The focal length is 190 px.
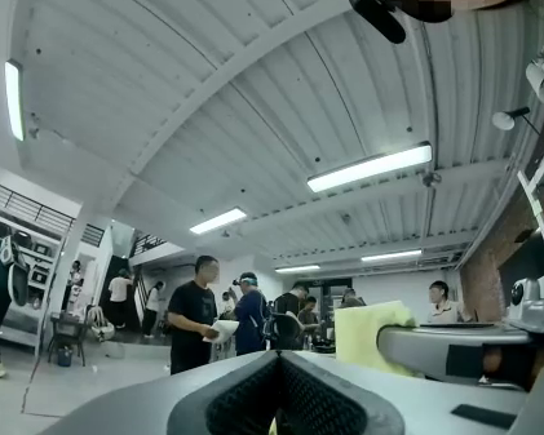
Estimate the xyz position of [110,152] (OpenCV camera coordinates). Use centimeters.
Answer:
(-226.2, -100.9, 233.4)

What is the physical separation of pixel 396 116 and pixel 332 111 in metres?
0.637

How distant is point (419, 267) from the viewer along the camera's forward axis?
4.457m

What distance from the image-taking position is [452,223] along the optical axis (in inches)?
121.03

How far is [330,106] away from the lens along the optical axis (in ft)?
5.811

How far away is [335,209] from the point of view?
9.626 ft

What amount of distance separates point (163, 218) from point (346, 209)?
3738mm

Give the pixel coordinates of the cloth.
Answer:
(370, 333)

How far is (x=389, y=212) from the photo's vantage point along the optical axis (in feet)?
10.184

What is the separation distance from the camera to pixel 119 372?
6.435 feet

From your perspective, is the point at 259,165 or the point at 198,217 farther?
the point at 198,217

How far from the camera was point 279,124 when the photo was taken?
201.7cm

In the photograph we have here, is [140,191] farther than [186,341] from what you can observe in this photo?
Yes

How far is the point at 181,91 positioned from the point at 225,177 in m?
1.314

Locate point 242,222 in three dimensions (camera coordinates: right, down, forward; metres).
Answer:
(-0.600, 0.097, 3.933)

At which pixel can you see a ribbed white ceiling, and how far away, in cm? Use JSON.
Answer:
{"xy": [188, 85], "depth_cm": 166.0}

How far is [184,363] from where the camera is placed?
4.310 feet

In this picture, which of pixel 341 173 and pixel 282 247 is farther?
pixel 282 247

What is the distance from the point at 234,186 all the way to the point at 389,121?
7.176ft
